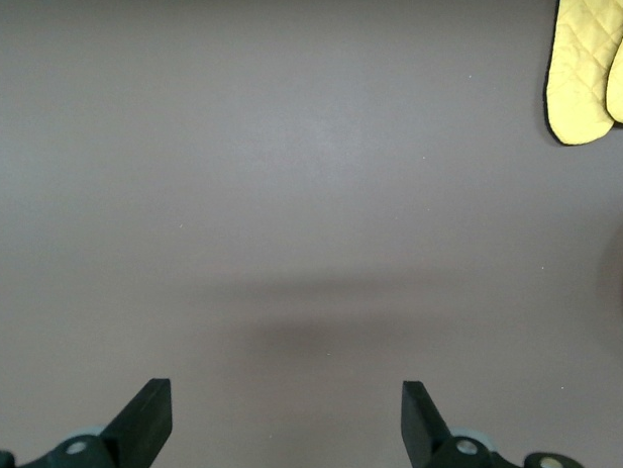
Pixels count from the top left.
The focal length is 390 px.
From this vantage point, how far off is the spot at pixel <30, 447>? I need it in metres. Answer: 0.632 m from the camera.
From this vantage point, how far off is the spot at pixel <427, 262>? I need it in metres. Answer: 0.581 m from the camera.
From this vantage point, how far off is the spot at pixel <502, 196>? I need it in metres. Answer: 0.568 m from the camera.
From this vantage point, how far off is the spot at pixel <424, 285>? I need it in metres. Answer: 0.584 m from the camera.
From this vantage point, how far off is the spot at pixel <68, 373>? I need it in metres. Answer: 0.618 m from the camera.
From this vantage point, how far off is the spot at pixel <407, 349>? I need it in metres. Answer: 0.594 m from the camera.
